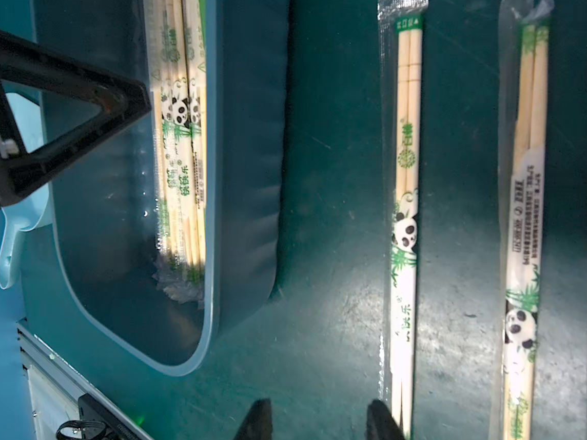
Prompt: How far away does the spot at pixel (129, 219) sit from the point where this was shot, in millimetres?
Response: roughly 287 millimetres

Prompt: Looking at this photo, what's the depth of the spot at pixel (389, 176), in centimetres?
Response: roughly 16.7 centimetres

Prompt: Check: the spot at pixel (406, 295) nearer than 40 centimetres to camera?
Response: yes

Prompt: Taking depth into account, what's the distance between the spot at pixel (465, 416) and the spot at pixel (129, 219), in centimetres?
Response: roughly 26.5 centimetres

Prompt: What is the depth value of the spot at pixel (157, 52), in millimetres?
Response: roughly 244 millimetres

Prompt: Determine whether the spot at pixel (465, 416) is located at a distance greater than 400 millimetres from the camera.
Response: no

